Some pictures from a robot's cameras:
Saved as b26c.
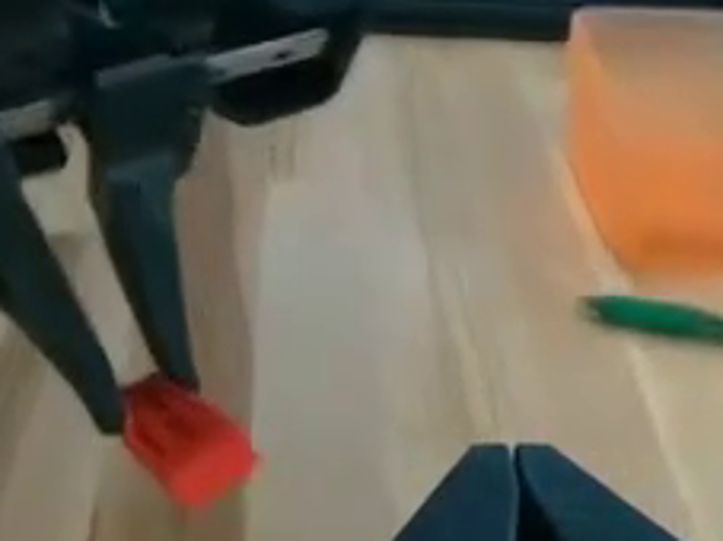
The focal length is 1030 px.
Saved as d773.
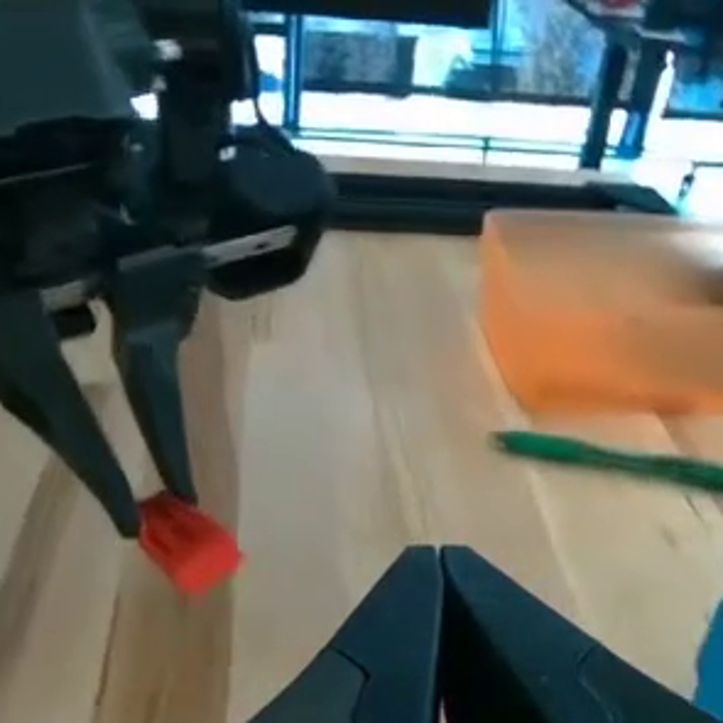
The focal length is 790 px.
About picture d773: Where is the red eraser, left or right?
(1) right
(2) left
2
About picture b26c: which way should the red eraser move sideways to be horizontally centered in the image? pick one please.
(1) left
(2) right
2
